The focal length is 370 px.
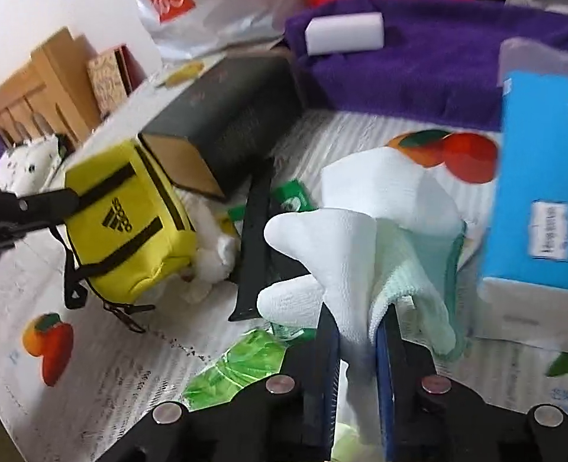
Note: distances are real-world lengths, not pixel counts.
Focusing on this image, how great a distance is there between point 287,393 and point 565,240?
0.11 m

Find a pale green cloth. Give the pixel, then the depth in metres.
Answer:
(410, 286), 0.110 metres

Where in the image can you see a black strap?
(256, 244)

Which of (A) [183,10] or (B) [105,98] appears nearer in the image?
(A) [183,10]

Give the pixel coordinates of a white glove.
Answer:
[368,221]

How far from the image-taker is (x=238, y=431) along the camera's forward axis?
0.06 m

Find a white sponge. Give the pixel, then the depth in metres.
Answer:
(345, 34), 0.341 metres

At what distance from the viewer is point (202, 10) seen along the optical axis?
1.380 feet

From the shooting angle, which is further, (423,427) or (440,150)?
(440,150)

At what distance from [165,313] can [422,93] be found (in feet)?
0.77

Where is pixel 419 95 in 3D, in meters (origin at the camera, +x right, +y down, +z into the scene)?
(0.097, -0.101, 0.243)

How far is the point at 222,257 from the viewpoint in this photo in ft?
0.71

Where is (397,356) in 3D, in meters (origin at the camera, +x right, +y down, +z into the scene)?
(0.028, 0.032, 0.086)

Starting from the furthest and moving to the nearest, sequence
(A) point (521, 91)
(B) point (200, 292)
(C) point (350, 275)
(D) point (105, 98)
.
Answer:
(D) point (105, 98) → (B) point (200, 292) → (A) point (521, 91) → (C) point (350, 275)

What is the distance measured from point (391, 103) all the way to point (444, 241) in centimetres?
16.3

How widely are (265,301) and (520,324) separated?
106 millimetres

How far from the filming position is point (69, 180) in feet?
0.71

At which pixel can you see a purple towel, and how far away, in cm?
(445,55), 30.5 cm

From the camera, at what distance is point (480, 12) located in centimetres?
31.7

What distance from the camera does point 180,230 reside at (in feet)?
0.67

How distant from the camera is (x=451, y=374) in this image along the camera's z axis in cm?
14.3

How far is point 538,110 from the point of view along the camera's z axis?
0.488ft

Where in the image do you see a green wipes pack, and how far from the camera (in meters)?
(232, 369), 0.157 meters
